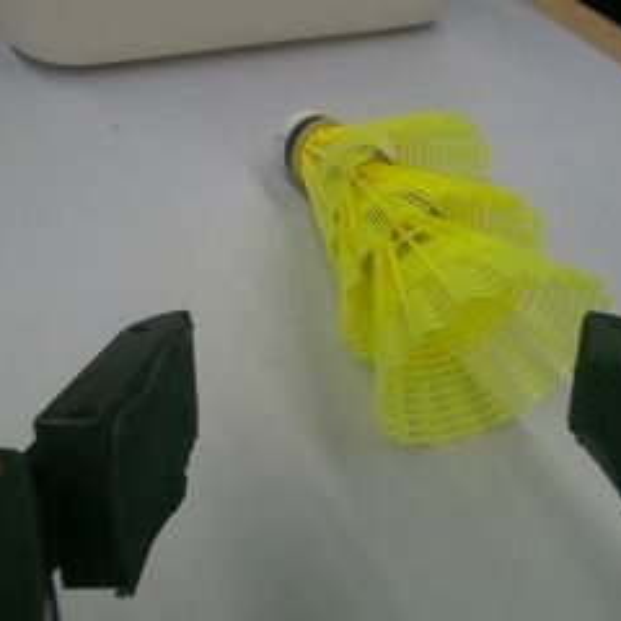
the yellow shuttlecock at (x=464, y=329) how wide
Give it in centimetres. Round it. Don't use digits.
Six centimetres

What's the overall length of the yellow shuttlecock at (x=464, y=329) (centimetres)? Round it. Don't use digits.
Ten centimetres

